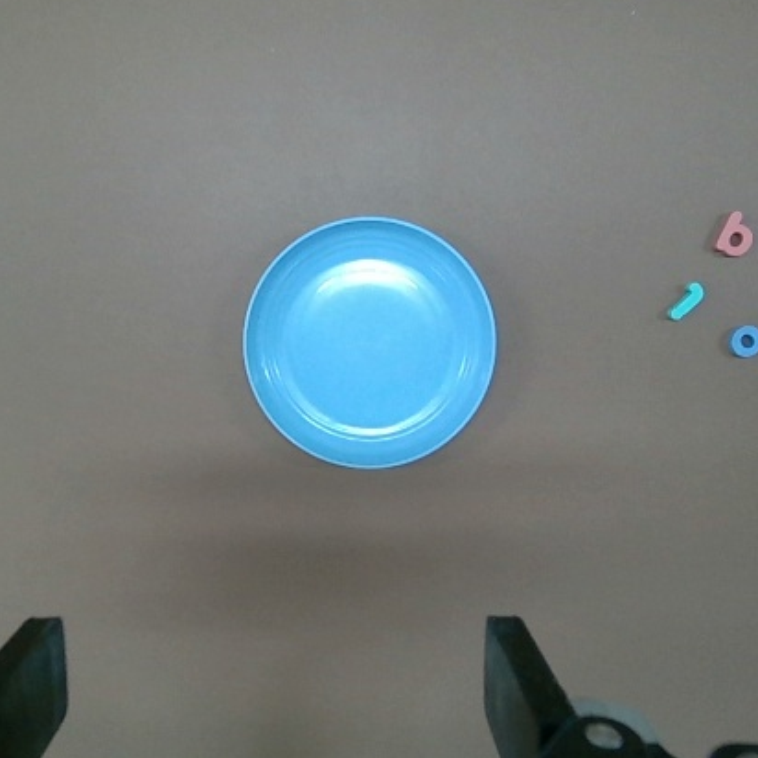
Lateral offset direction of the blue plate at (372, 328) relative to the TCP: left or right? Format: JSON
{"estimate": "right"}
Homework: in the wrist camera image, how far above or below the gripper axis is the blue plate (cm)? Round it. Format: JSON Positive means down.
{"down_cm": -5}
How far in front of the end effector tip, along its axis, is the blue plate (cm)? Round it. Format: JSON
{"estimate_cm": 41}
